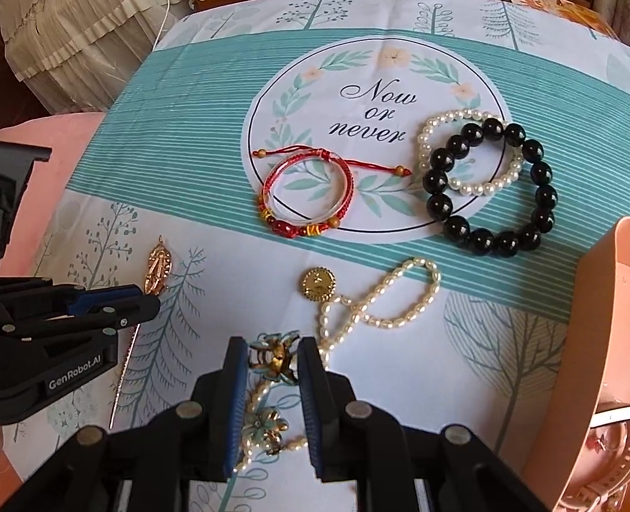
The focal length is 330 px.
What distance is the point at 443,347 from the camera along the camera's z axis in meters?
0.157

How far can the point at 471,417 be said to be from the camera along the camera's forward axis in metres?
0.140

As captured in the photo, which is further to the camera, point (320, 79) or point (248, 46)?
point (248, 46)

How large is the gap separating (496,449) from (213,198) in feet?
0.793

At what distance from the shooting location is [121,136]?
0.298m

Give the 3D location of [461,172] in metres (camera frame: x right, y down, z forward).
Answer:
(0.094, -0.052, 0.188)

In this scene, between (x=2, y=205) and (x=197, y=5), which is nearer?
(x=2, y=205)

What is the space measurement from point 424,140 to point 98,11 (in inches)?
51.44

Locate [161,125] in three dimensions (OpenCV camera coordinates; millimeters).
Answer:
(-147, -131, 280)

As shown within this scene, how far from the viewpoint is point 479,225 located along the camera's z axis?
17.4cm

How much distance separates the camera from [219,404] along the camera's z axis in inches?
3.09

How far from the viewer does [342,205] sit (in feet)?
0.629

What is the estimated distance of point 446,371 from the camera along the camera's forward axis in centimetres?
15.2

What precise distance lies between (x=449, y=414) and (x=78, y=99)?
1.980 m

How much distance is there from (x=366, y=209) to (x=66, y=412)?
287 mm

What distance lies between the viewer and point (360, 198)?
199 millimetres

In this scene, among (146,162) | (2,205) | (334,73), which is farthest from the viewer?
(146,162)

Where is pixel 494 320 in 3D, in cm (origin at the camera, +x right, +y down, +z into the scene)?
(9.7, 3.3, 15.5)

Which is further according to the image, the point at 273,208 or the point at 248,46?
the point at 248,46

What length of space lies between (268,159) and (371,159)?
74 mm

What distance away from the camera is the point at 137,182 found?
0.260 metres

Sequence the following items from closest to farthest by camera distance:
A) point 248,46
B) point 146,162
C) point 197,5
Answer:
point 146,162 → point 248,46 → point 197,5

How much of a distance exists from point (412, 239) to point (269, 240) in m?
0.087
